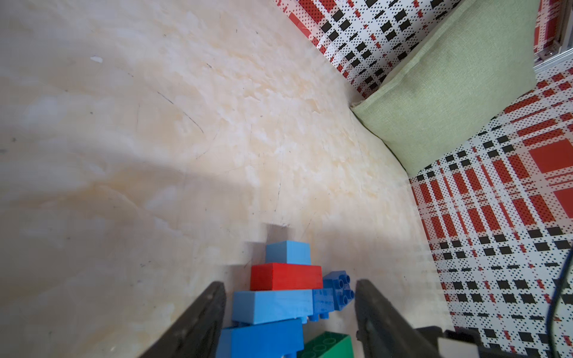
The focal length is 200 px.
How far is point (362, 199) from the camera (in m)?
0.392
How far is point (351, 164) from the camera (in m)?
0.405
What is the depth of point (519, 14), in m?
0.380
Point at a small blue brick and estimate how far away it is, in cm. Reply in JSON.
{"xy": [323, 296], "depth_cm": 19.4}
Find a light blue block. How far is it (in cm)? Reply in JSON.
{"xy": [287, 251], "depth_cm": 18.2}
